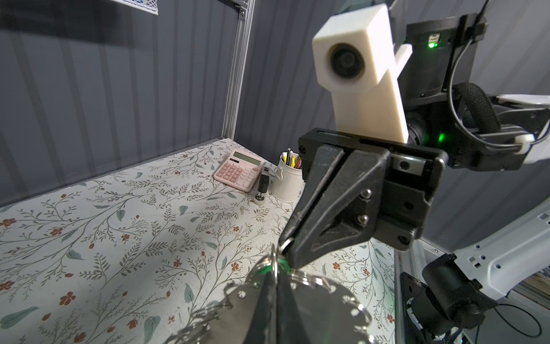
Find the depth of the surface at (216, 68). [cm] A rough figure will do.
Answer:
68 cm.
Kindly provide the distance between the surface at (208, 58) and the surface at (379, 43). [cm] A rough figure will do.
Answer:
66 cm.
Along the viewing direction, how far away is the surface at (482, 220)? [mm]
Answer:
554 mm.
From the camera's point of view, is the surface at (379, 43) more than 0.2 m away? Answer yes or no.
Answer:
No.
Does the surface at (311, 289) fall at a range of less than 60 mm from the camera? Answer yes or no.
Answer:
No.
